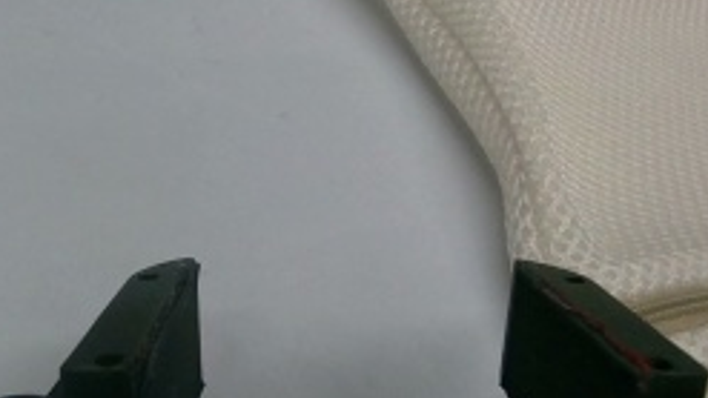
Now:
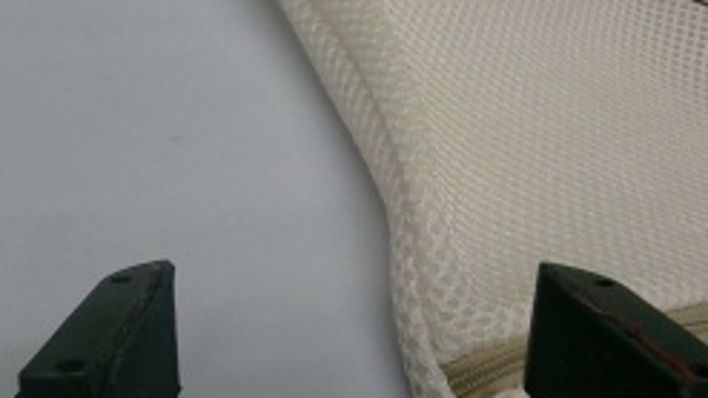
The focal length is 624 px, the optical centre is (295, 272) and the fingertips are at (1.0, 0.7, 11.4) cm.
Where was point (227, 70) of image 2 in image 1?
[329, 54]
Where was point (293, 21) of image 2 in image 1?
[392, 7]
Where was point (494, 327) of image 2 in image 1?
[621, 282]
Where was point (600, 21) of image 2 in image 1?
[703, 4]
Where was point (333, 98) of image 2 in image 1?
[437, 77]
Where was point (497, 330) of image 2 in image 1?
[624, 285]
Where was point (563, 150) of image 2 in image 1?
[674, 124]
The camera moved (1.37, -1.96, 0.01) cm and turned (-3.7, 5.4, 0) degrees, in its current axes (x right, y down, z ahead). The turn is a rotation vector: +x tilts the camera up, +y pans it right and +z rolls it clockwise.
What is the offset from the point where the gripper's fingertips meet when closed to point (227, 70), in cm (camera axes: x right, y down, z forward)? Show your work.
In image 1: (329, 54)
Lens distortion: small
Without the rotation = (329, 54) rotated by (3.7, -5.4, 0) degrees = (270, 8)
Shift in y = 8 − 70 = -62 px
Pixels from centre = 8 − 272 = -264 px
Depth = (focal length × move down − pixels from centre × move ahead) / shift = (624 × (-1.96) − (-264) × 0.01) / (-62) = (-1223.04 − (-2.64)) / (-62) = -1220.4 / (-62) = 19.7 cm
Right of the camera = (x − centre x) × depth / focal length = (227 − 295) × 19.7 / 624 = -2.1 cm
Down from the camera = (y − centre y) × depth / focal length = (70 − 272) × 19.7 / 624 = -6.4 cm
Offset = (right, down, depth) − fingertips = (-2.1, -6.4, 19.7) − (1.0, 0.7, 11.4) = (-3.1, -7.1, 8.3) cm
Between the fingers? no
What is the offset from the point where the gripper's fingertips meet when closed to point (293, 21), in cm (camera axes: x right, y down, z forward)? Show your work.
In image 1: (392, 7)
Lens distortion: small
Without the rotation = (392, 7) rotated by (3.7, -5.4, 0) degrees = (334, -39)
Shift in y = -39 − 21 = -60 px
Pixels from centre = -39 − 272 = -311 px
Depth = (focal length × move down − pixels from centre × move ahead) / shift = (624 × (-1.96) − (-311) × 0.01) / (-60) = (-1223.04 − (-3.11)) / (-60) = -1219.93 / (-60) = 20.3 cm
Right of the camera = (x − centre x) × depth / focal length = (293 − 295) × 20.3 / 624 = -0.1 cm
Down from the camera = (y − centre y) × depth / focal length = (21 − 272) × 20.3 / 624 = -8.2 cm
Offset = (right, down, depth) − fingertips = (-0.1, -8.2, 20.3) − (1.0, 0.7, 11.4) = (-1.1, -8.9, 8.9) cm
Between the fingers? no
